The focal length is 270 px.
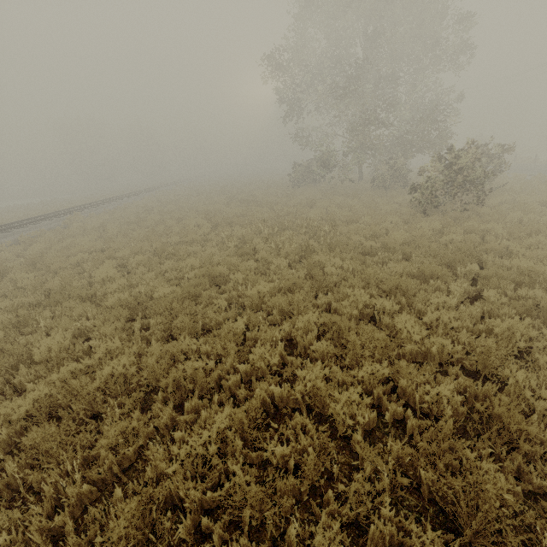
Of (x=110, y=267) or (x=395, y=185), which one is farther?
(x=395, y=185)

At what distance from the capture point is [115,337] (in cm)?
573

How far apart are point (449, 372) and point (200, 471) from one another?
391cm

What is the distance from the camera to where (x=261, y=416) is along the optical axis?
371 cm

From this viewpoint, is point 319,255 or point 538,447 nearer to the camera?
point 538,447

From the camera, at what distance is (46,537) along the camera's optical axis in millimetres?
2844

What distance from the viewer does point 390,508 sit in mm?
2922

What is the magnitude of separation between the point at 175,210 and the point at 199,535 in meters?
20.6

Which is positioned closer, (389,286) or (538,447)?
(538,447)

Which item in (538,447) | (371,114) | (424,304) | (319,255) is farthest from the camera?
(371,114)

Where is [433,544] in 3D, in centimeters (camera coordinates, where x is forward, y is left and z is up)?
(249, -146, -247)

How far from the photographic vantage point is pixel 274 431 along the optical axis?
12.7 feet

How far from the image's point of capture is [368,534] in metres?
2.70

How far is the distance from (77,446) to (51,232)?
54.9ft

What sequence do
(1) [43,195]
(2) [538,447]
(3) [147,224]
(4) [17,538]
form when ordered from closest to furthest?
(4) [17,538], (2) [538,447], (3) [147,224], (1) [43,195]

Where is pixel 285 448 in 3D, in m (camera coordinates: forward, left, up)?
(3.35, -0.15, -2.14)

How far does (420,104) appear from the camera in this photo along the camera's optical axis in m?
24.2

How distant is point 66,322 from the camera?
6.24 metres

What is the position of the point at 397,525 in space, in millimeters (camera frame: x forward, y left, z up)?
(2682, -1219, -2468)

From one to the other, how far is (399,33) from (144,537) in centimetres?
3062

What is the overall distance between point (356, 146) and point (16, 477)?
2243cm

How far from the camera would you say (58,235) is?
15.6m

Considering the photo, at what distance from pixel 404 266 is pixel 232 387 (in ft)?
18.7
